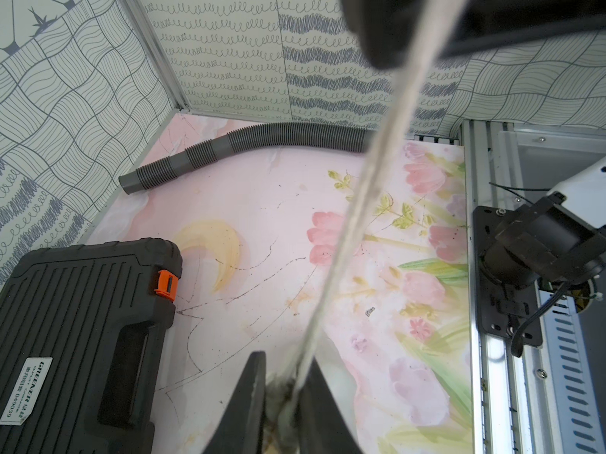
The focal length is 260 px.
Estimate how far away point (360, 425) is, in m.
0.328
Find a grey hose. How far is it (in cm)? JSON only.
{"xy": [269, 134], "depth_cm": 56.7}
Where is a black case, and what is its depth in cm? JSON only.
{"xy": [80, 309], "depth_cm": 37.7}
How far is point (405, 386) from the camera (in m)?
0.341
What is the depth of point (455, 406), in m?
0.324
